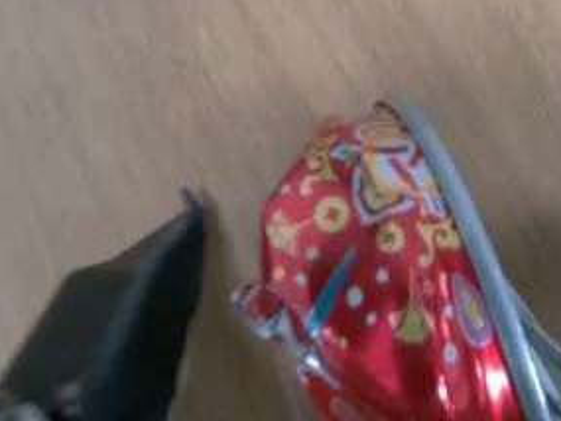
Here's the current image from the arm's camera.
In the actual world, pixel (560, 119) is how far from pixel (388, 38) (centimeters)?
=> 4.4 centimeters
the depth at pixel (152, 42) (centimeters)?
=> 16.6 centimeters
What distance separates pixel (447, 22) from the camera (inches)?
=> 6.2 inches
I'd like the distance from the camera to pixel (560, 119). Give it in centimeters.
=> 14.7 centimeters
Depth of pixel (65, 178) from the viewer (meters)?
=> 0.163 meters
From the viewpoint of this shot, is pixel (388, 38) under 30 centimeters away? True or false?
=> true
